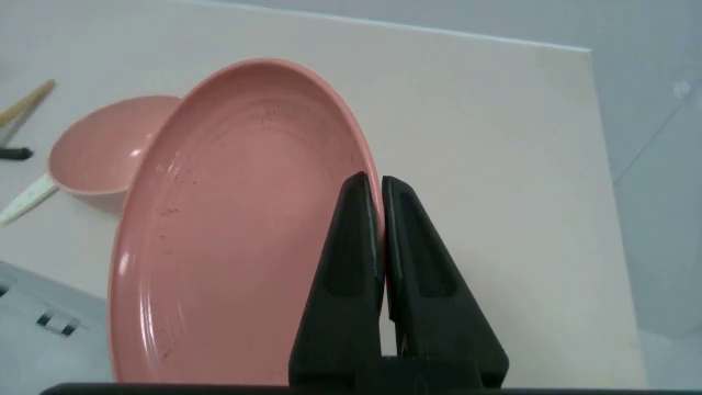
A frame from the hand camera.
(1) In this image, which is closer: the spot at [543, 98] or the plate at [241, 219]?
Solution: the plate at [241, 219]
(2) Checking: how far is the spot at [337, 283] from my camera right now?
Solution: 8.3 cm
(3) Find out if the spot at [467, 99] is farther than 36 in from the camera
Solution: no
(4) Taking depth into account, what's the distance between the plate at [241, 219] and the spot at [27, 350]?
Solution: 134.8 cm
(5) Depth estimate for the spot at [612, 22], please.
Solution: 52.8 cm
